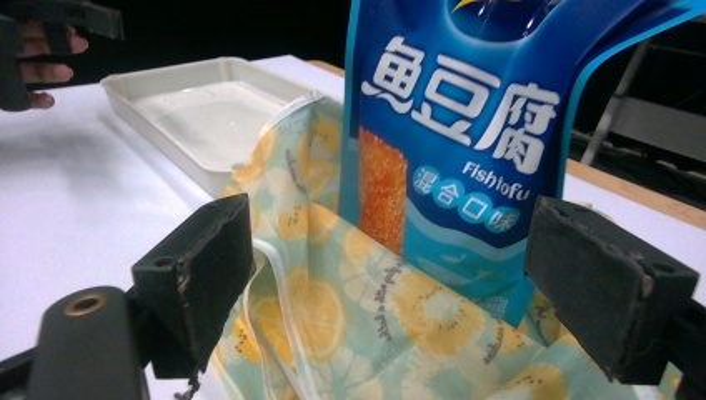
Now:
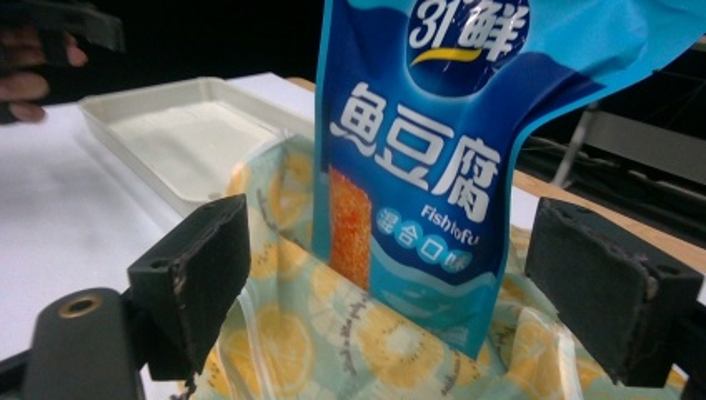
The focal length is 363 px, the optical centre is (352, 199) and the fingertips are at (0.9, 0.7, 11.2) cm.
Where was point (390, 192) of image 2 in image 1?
[428, 150]
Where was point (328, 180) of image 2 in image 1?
[358, 145]
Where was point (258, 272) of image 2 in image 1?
[288, 234]
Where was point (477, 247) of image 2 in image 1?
[526, 202]
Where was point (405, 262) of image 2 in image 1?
[443, 224]
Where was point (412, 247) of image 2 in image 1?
[452, 207]
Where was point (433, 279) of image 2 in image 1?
[475, 241]
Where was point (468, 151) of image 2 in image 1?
[518, 99]
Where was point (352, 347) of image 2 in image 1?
[387, 312]
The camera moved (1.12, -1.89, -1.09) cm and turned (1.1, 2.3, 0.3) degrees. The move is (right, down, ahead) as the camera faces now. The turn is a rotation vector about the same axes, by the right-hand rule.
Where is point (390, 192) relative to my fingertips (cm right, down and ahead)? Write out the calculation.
Same point in image 1: (428, 150)
Lens distortion: small
Without the rotation = (428, 150) rotated by (-1.1, -2.3, -0.3) degrees = (413, 157)
Disparity in y = 157 − 192 = -35 px
Pixels from centre = 157 − 199 = -42 px
Depth = (focal length × move down − pixels from centre × move ahead) ÷ disparity = (363 × (-1.89) − (-42) × (-1.09)) ÷ (-35) = (-686.07 − 45.78) ÷ (-35) = -731.85 ÷ (-35) = 20.9 cm
Right of the camera = (x − centre x) × depth ÷ focal length = (390 − 352) × 20.9 ÷ 363 = 2.2 cm
Down from the camera = (y − centre y) × depth ÷ focal length = (192 − 199) × 20.9 ÷ 363 = -0.4 cm
From the fingertips = (right, down, depth) − fingertips = (2.2, -0.4, 20.9) − (0.9, 0.7, 11.2) = (1.3, -1.1, 9.7) cm
Between the fingers? no
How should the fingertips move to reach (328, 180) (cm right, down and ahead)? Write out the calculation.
Same point in image 1: (358, 145)
Lens distortion: small
Without the rotation = (358, 145) rotated by (-1.1, -2.3, -0.3) degrees = (343, 152)
Disparity in y = 152 − 180 = -28 px
Pixels from centre = 152 − 199 = -47 px
Depth = (focal length × move down − pixels from centre × move ahead) ÷ disparity = (363 × (-1.89) − (-47) × (-1.09)) ÷ (-28) = (-686.07 − 51.23) ÷ (-28) = -737.3 ÷ (-28) = 26.3 cm
Right of the camera = (x − centre x) × depth ÷ focal length = (328 − 352) × 26.3 ÷ 363 = -1.7 cm
Down from the camera = (y − centre y) × depth ÷ focal length = (180 − 199) × 26.3 ÷ 363 = -1.4 cm
From the fingertips = (right, down, depth) − fingertips = (-1.7, -1.4, 26.3) − (0.9, 0.7, 11.2) = (-2.6, -2.1, 15.1) cm
Between the fingers? no
